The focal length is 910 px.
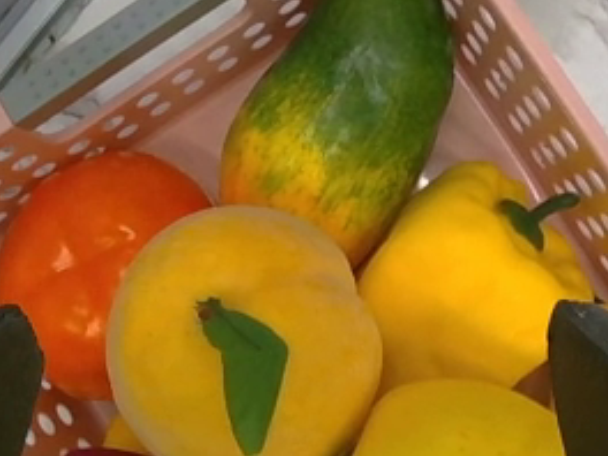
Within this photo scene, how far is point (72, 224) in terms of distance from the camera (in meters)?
0.302

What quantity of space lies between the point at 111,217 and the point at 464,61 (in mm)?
138

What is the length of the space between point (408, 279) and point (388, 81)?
0.064 m

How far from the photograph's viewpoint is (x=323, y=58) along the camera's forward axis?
0.289m

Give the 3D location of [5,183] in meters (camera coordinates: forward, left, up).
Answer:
(0.308, 0.100, 0.015)

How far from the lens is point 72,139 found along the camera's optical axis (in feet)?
1.011

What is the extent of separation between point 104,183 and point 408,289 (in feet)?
0.361

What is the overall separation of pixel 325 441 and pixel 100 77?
5.12 inches

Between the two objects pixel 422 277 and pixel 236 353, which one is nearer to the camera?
pixel 236 353

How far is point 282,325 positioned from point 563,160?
0.380ft

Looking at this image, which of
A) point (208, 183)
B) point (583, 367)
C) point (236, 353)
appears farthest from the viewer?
point (208, 183)

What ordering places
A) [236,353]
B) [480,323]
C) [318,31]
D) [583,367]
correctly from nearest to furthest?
[583,367]
[236,353]
[480,323]
[318,31]

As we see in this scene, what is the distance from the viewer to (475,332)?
0.888 feet

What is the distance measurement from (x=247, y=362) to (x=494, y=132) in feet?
0.525

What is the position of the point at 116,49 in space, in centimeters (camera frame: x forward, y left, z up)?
(27.4, 5.7, 5.4)

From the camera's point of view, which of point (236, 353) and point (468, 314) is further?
point (468, 314)

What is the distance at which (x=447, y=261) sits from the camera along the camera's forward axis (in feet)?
0.888

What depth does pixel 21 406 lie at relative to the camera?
0.463 ft

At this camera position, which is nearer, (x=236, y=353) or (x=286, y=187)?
(x=236, y=353)

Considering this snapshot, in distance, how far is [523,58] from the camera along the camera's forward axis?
0.267m

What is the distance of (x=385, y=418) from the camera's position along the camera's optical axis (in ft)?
0.793

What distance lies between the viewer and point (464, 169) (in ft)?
0.981

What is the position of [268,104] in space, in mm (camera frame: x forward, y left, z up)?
(293, 11, 40)
